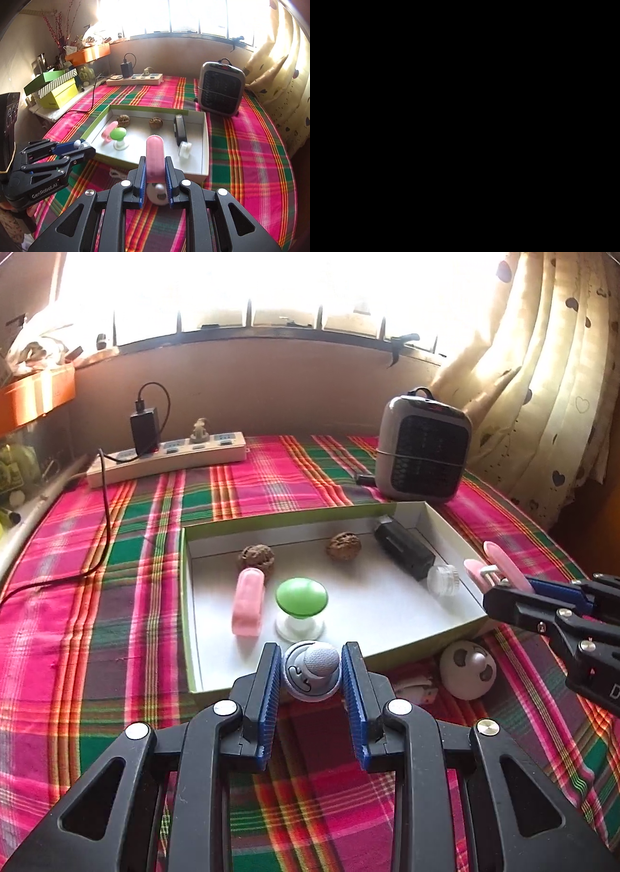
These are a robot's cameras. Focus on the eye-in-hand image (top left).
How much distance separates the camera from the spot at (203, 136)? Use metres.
around 0.226 metres
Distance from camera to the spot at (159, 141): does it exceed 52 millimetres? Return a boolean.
true
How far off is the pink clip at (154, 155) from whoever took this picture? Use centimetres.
around 11.0 centimetres
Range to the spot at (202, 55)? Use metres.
around 0.448 metres
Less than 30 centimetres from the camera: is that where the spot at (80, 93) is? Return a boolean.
false
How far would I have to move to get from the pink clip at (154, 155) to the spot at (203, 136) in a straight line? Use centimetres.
around 15.3 centimetres
